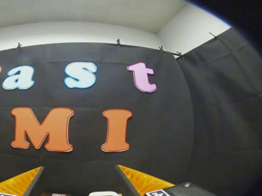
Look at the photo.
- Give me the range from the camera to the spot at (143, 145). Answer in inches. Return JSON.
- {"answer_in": 30.7}
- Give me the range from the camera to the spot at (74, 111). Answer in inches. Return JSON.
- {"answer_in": 27.5}
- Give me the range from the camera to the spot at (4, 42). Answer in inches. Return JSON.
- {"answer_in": 42.8}
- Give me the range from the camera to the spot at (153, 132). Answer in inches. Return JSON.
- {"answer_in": 32.5}
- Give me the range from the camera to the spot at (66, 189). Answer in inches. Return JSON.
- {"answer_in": 21.8}
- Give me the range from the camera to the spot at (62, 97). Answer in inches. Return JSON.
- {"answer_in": 27.8}
